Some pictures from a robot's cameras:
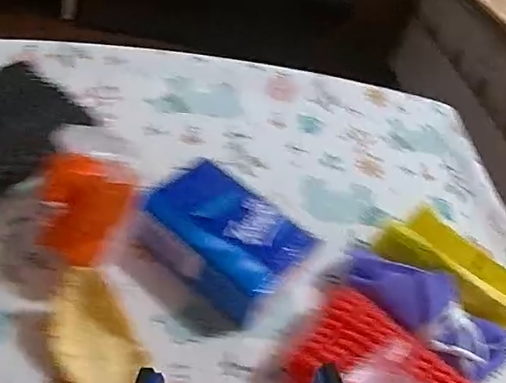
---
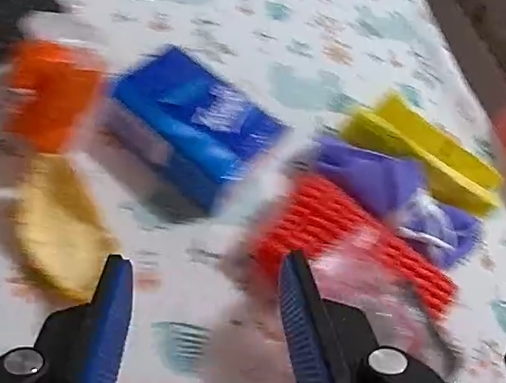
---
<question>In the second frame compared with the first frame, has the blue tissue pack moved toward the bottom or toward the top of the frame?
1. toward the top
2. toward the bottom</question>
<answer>1.</answer>
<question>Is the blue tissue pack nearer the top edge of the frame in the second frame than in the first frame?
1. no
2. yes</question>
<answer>2.</answer>
